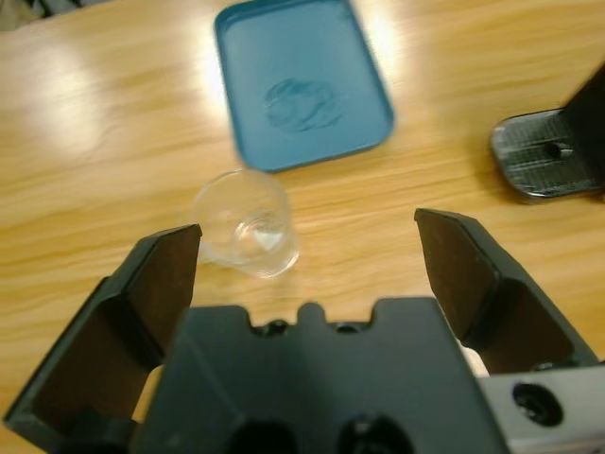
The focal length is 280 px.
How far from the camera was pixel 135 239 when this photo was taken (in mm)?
289

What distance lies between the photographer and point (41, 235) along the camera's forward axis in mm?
300

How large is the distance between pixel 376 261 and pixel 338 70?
22.4 cm

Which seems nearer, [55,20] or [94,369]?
[94,369]

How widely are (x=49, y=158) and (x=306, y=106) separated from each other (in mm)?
307

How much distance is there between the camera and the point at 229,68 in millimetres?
333

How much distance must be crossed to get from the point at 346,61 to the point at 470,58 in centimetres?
14.0

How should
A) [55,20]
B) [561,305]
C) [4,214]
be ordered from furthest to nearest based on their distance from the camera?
1. [55,20]
2. [4,214]
3. [561,305]

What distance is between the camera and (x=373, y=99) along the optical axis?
30.7 cm

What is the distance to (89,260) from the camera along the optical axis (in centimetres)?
28.7

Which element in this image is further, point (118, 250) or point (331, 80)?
point (331, 80)

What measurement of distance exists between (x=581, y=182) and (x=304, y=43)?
12.67 inches

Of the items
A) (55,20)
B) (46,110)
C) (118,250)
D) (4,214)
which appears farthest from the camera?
(55,20)

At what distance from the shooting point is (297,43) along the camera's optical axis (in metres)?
0.335

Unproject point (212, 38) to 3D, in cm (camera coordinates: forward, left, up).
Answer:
(34.9, 12.1, 25.8)

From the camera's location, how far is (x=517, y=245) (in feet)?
0.844

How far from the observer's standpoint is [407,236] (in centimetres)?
26.8

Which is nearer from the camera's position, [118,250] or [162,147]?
[118,250]

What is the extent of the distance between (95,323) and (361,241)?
0.750ft

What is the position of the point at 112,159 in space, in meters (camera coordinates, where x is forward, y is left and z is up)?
(0.316, 0.222, 0.097)

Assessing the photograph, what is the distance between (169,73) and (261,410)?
412 millimetres

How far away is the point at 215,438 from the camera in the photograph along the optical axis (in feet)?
0.127

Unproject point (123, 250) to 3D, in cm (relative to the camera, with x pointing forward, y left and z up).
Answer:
(28.7, 19.0, -0.5)
